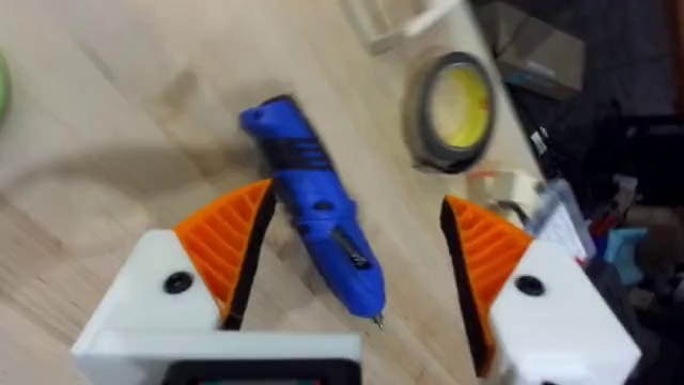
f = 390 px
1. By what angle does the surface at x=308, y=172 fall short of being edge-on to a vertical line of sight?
~81 deg
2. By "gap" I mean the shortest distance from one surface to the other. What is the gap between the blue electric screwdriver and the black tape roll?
~90 millimetres
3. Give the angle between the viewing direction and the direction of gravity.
~31 deg
